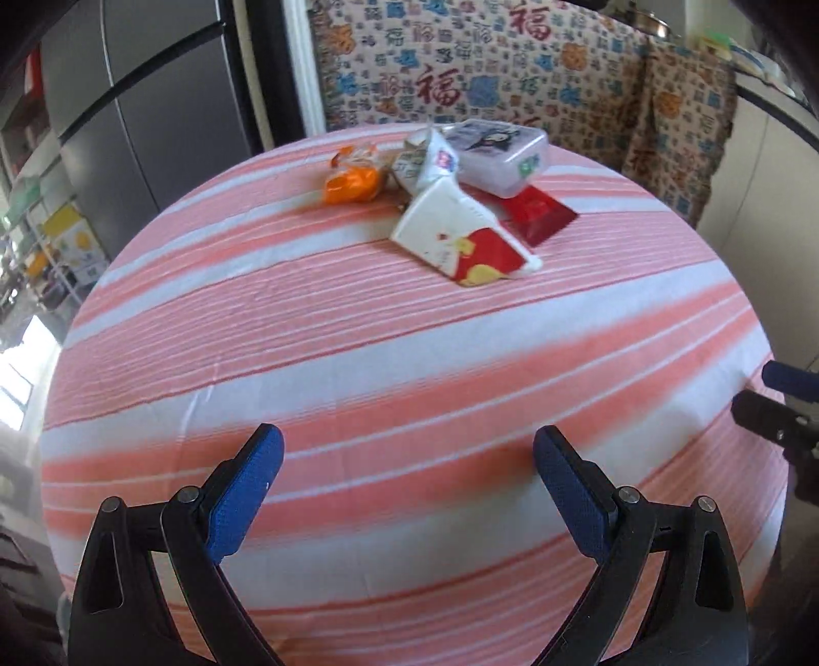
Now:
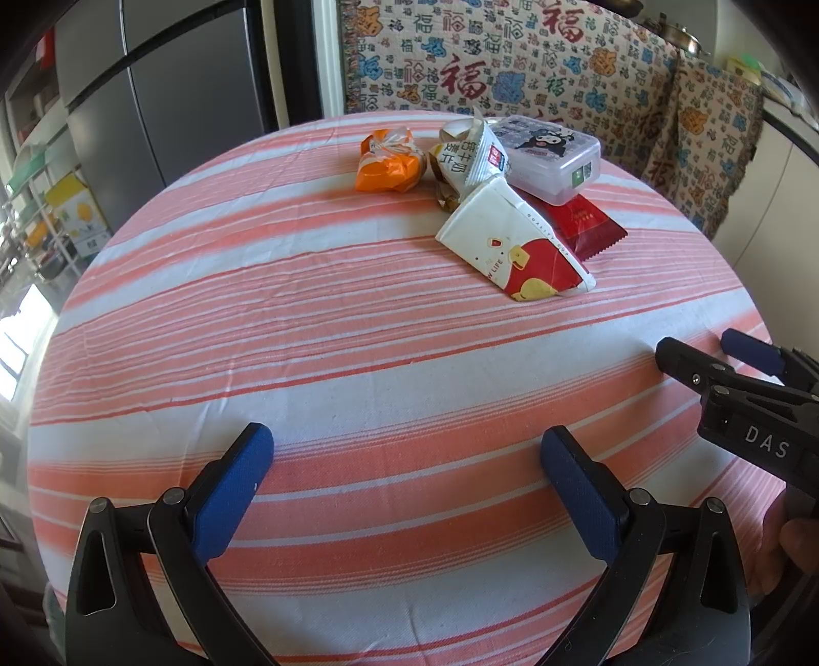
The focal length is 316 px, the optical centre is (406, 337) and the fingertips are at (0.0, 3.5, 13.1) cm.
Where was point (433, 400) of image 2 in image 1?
[383, 375]
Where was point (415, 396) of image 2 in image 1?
[368, 373]
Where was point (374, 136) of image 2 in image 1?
[341, 153]
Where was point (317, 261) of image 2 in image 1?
[289, 268]
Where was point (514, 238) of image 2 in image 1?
[459, 231]
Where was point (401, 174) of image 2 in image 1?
[360, 186]
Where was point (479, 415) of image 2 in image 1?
[423, 386]
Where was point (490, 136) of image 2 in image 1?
[440, 141]
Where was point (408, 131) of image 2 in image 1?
[372, 145]
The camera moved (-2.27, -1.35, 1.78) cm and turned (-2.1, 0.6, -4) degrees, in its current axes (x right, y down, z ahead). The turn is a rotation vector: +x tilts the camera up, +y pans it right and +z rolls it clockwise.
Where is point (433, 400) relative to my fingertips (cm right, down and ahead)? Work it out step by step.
Match in image 1: (383, 375)
Lens distortion: small
With the camera's turn undone = (383, 375) rotated by (2.1, -0.6, 4) degrees = (378, 362)
Parallax in x = 378 − 433 = -55 px
Pixels from centre = 378 − 406 = -28 px
Depth = (focal length × move right − pixels from centre × move ahead) / parallax = (316 × (-2.27) − (-28) × 1.78) / (-55) = (-717.32 − (-49.84)) / (-55) = -667.48 / (-55) = 12.1 cm
Right of the camera = (x − centre x) × depth / focal length = (433 − 406) × 12.1 / 316 = 1.0 cm
Down from the camera = (y − centre y) × depth / focal length = (400 − 337) × 12.1 / 316 = 2.4 cm
Offset = (right, down, depth) − fingertips = (1.0, 2.4, 12.1) − (0.0, 3.5, 13.1) = (1.0, -1.1, -1.0) cm
If I closed now, would that point be between the fingertips? maybe
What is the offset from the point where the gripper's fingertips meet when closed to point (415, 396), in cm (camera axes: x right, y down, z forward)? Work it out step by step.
Match in image 1: (368, 373)
Lens distortion: small
With the camera's turn undone = (368, 373) rotated by (2.1, -0.6, 4) degrees = (363, 359)
Parallax in x = 363 − 415 = -52 px
Pixels from centre = 363 − 406 = -43 px
Depth = (focal length × move right − pixels from centre × move ahead) / parallax = (316 × (-2.27) − (-43) × 1.78) / (-52) = (-717.32 − (-76.54)) / (-52) = -640.78 / (-52) = 12.3 cm
Right of the camera = (x − centre x) × depth / focal length = (415 − 406) × 12.3 / 316 = 0.4 cm
Down from the camera = (y − centre y) × depth / focal length = (396 − 337) × 12.3 / 316 = 2.3 cm
Offset = (right, down, depth) − fingertips = (0.4, 2.3, 12.3) − (0.0, 3.5, 13.1) = (0.4, -1.2, -0.8) cm
If I closed now, would that point be between the fingertips? maybe
